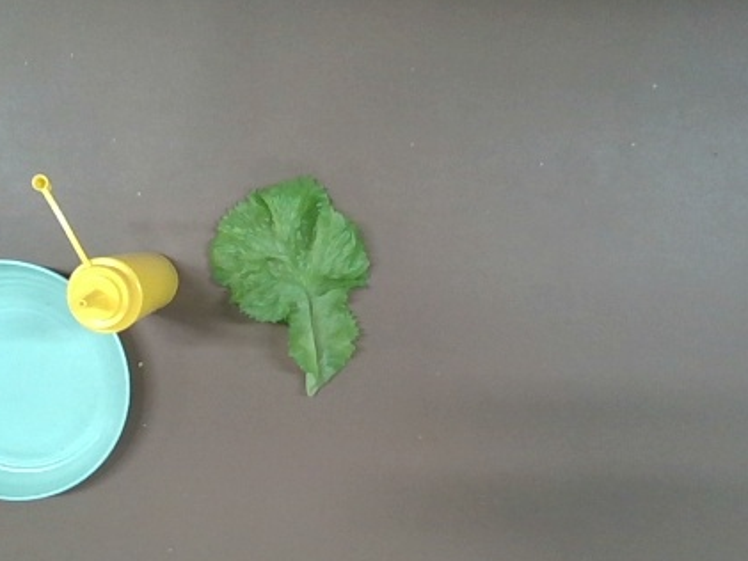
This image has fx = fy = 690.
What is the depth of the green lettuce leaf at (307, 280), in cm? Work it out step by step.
Actual size ≈ 14.3 cm
Opposite edges: (243, 201), (356, 340)
Apparent size = √((356 - 243)² + (340 - 201)²) = 179 px
Depth = focal length · actual size / apparent size = 690 · 14.3 / 179 = 55.1 cm
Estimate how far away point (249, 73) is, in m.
0.53
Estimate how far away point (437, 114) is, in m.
0.54
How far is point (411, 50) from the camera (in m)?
0.53
